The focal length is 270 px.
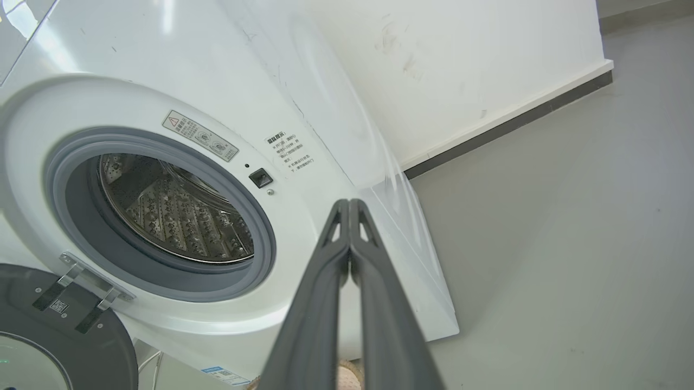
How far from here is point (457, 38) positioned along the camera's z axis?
762 millimetres

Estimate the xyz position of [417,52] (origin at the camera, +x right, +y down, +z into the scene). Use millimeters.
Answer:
(213, -416, 791)

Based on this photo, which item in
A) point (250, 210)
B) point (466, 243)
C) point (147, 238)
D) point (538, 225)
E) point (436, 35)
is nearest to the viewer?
point (250, 210)

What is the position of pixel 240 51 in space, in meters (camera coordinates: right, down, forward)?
(-0.095, -0.127, 0.240)

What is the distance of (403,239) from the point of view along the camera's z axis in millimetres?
433

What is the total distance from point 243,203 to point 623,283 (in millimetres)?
639

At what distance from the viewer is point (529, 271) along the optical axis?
54.7cm

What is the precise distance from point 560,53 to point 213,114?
0.961 m

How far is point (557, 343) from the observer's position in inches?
17.10

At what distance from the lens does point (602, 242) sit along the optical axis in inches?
19.87

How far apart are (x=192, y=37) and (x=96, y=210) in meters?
0.403

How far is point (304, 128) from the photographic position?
28.0 centimetres

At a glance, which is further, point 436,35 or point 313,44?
point 436,35

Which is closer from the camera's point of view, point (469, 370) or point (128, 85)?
point (128, 85)

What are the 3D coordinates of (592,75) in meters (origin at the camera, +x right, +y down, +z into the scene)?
(0.734, -0.347, 0.767)

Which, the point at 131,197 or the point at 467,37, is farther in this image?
the point at 467,37

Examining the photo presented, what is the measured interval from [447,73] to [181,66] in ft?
2.542

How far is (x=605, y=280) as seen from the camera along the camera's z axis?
45.8cm

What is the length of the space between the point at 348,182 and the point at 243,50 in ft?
0.556

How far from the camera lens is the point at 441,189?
2.923 feet

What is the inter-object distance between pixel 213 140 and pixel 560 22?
948mm

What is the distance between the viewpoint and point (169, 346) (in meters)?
0.575

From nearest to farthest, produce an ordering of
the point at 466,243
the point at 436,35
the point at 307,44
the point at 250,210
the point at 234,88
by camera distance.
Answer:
the point at 234,88 → the point at 250,210 → the point at 307,44 → the point at 466,243 → the point at 436,35
